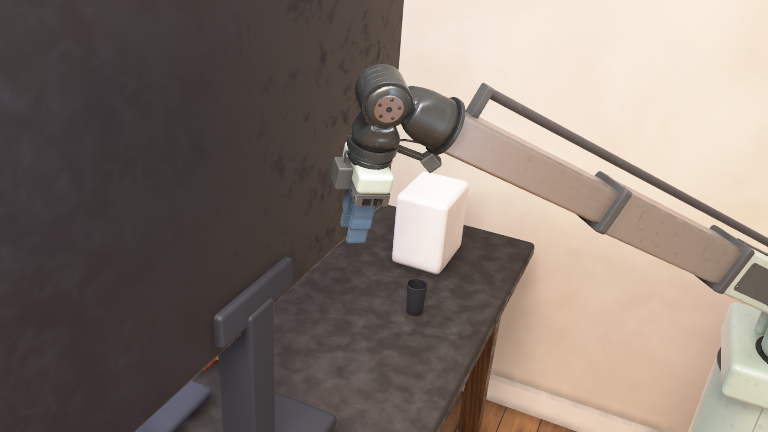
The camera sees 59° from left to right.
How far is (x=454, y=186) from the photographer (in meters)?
1.894

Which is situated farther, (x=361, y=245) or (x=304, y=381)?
(x=361, y=245)

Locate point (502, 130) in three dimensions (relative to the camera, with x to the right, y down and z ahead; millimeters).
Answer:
(170, -122, 962)

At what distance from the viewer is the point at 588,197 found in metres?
1.024

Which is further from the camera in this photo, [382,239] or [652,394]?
[652,394]

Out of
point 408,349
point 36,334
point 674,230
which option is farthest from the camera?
point 408,349

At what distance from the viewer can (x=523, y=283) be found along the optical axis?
7.513ft

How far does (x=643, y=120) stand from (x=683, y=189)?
235mm

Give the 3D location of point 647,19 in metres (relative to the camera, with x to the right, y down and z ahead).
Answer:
(0.707, -0.527, 1.805)

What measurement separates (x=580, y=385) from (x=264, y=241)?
1.672 meters

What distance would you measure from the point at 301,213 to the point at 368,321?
609mm

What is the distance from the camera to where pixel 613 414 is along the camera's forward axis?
7.707ft

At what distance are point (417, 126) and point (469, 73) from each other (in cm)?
125.9

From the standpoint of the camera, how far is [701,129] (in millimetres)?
1858

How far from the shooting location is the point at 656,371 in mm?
2213

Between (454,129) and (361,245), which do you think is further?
(361,245)

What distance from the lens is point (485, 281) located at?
6.148 feet

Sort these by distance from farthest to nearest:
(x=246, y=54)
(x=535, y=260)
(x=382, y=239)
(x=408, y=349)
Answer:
(x=535, y=260) > (x=382, y=239) > (x=408, y=349) > (x=246, y=54)

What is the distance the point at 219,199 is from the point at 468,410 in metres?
1.646

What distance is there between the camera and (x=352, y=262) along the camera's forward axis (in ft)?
6.287

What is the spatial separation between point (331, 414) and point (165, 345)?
553 millimetres

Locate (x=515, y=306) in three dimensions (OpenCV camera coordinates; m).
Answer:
(0.458, 0.315, 2.340)

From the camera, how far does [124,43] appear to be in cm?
68.3
